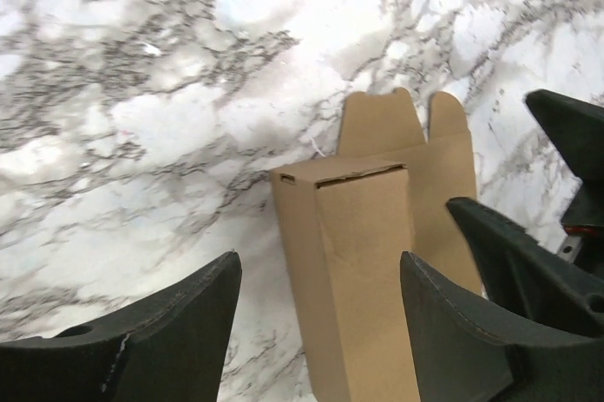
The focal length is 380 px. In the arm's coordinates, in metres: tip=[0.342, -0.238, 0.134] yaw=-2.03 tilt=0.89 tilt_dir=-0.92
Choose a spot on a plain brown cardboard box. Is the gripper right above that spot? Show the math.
Plain brown cardboard box: at (351, 204)
Going straight down, the gripper lands at: (242, 224)
Offset right in the picture ≈ 0.027 m
Offset up in the picture ≈ 0.019 m
Picture right, in the arm's axes = (cos(yaw), sin(yaw)) = (cos(-2.03), sin(-2.03)) = (-0.443, -0.896)
Picture up, in the arm's axes = (-sin(yaw), cos(yaw)) = (0.896, -0.443)
Move = offset right · picture right + offset up · picture up = 0.027 · (-0.443, -0.896) + 0.019 · (0.896, -0.443) = (0.005, -0.033) m
Goal = tip + move = (0.342, -0.238) + (0.005, -0.033) = (0.347, -0.271) m
Length of the move = √(0.005² + (-0.033)²) = 0.033 m
Lined up (within 0.02 m)? 0.033 ≥ 0.02, so no
